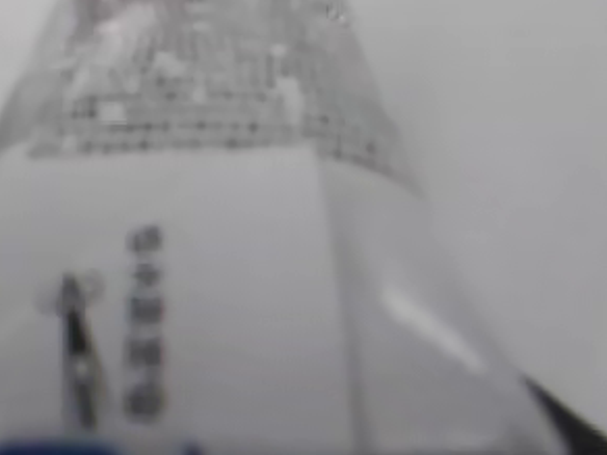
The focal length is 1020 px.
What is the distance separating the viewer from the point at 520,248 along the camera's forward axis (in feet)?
1.070

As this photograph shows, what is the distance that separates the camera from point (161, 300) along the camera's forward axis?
61 millimetres

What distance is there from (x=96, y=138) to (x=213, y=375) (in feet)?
0.077

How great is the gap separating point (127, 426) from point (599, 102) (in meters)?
0.285

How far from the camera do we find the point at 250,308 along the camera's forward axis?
0.062 metres

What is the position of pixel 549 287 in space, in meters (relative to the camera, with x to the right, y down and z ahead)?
(0.075, 0.018, 0.329)

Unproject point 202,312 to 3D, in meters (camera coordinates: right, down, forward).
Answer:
(-0.006, 0.005, 0.061)

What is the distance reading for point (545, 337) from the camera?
0.331 m

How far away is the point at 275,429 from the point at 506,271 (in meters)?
0.277

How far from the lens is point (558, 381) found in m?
0.334

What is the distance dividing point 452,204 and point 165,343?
27.0 cm

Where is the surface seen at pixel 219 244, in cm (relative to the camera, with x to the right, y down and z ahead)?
(-0.5, 0.1, 6.5)

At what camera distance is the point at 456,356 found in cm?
9.3

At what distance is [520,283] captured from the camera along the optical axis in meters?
0.328

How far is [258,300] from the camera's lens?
0.062m

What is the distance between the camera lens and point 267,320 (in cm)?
6.2
